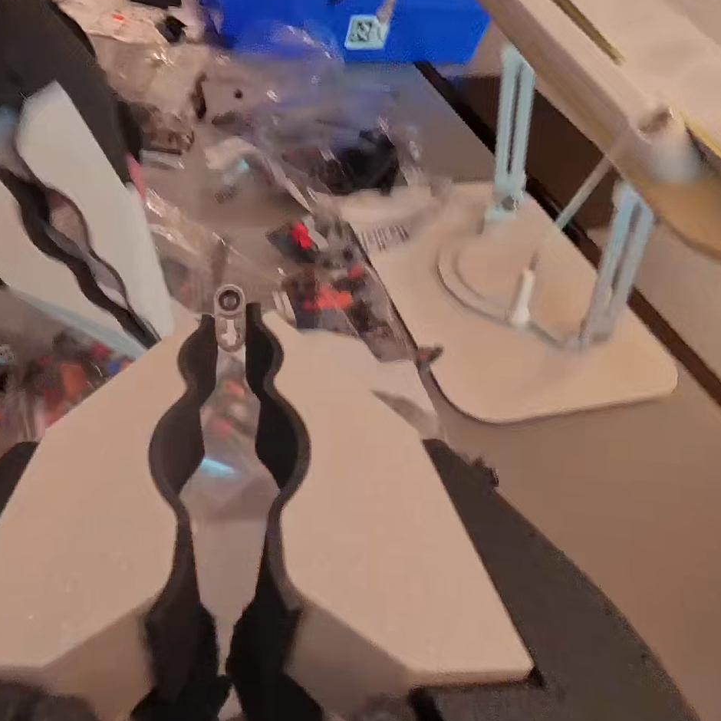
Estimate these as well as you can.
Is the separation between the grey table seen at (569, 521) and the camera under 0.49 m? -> Yes.
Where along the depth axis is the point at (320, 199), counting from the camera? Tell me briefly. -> Estimated at 0.432 m.
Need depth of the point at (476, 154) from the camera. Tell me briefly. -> 0.592 m from the camera.
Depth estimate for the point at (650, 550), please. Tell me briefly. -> Looks like 0.360 m.
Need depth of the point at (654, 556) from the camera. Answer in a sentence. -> It's roughly 0.358 m from the lens.
